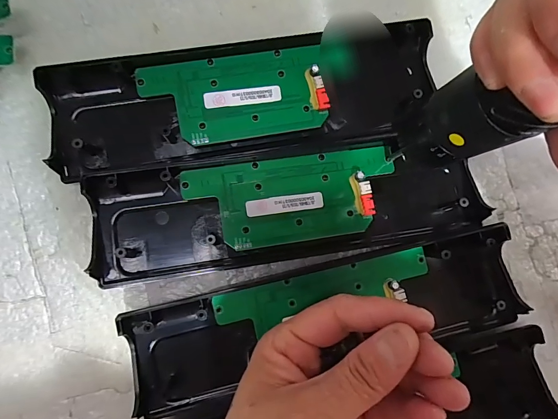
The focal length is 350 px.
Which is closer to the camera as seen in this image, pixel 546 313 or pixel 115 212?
pixel 115 212

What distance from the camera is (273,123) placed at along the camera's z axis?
8.88 inches

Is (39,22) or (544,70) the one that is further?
(39,22)

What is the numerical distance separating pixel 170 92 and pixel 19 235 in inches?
5.12

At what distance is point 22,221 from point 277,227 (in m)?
0.160

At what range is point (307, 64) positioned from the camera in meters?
0.227

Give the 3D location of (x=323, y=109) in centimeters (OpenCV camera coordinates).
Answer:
(2.9, -6.5, 22.6)

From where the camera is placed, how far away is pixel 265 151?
226 millimetres

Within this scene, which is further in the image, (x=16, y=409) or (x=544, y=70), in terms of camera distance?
(x=16, y=409)

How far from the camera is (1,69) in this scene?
0.219 metres

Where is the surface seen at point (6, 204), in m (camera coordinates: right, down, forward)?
(-0.171, -0.003, 0.217)

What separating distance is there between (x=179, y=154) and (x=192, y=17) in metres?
0.094

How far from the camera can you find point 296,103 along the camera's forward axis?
0.226m

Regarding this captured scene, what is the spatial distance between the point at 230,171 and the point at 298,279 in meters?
0.081

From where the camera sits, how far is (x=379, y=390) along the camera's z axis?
5.09 inches

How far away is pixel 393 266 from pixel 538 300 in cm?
11.1

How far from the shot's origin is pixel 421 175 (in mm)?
238

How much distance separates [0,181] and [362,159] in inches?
9.06

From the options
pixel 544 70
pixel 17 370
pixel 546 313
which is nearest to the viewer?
pixel 544 70

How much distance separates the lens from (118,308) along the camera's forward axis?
0.219 m

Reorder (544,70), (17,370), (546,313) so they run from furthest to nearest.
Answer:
(546,313)
(17,370)
(544,70)

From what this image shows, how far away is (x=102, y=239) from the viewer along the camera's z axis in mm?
210

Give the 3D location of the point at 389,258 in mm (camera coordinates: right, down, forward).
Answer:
(72, 32, 226)
